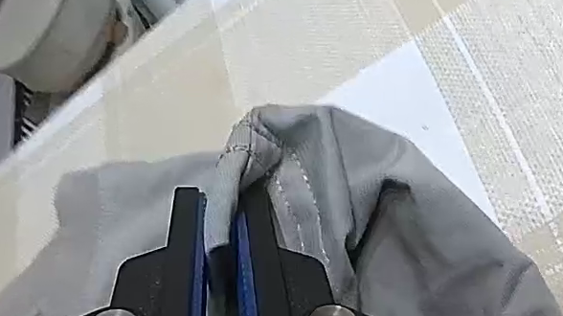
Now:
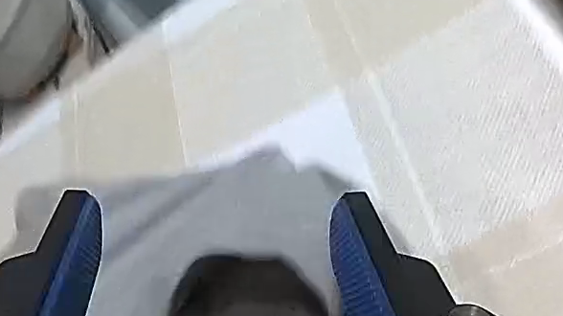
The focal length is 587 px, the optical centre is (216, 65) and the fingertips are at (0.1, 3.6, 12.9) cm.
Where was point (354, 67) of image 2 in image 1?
[428, 14]
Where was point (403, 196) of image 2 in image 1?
[496, 153]
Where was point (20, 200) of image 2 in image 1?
[60, 189]
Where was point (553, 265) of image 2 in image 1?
out of view
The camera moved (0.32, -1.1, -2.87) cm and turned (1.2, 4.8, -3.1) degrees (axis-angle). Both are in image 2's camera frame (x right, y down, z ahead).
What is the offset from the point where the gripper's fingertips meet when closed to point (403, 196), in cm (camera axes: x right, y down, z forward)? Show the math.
In image 1: (496, 153)
Lens distortion: too large to triangulate
Depth by eye ≈ 18.6 cm
Right of the camera ≈ 6.3 cm
Down from the camera ≈ 4.4 cm
Offset = (right, down, depth) - fingertips = (6.3, 4.4, 18.6) - (0.1, 3.6, 12.9) = (6.2, 0.8, 5.7) cm
If I closed now, would that point be between the fingertips? no
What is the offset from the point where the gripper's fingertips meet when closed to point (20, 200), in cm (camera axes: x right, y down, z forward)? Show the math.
In image 1: (60, 189)
Lens distortion: too large to triangulate
Depth by eye ≈ 28.7 cm
Right of the camera ≈ -10.2 cm
Down from the camera ≈ 7.0 cm
Offset = (right, down, depth) - fingertips = (-10.2, 7.0, 28.7) - (0.1, 3.6, 12.9) = (-10.3, 3.4, 15.8) cm
If I closed now, would that point be between the fingertips? no
